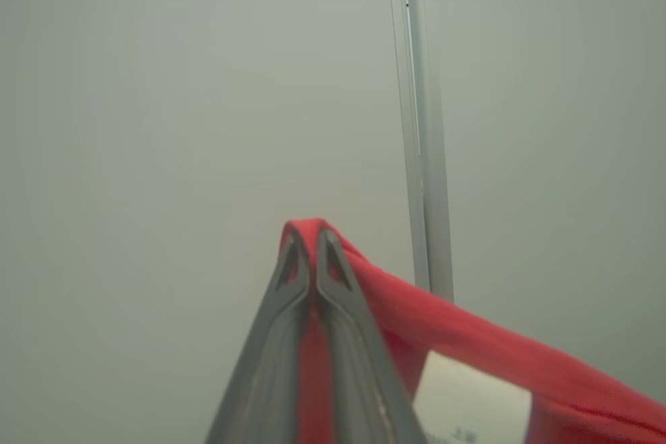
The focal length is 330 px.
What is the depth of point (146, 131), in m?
0.42
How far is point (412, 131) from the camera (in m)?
0.49
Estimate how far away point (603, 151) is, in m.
0.52
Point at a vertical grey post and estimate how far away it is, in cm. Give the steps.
Pixel: (424, 85)
Edge pixels: (403, 131), (442, 128)
Size in pixels = √((442 − 403)² + (131 − 128)²) = 39 px
True size ≈ 6.1 cm
Depth = focal length × true size / size in pixels = 330 × 6.1 / 39 = 51.6 cm
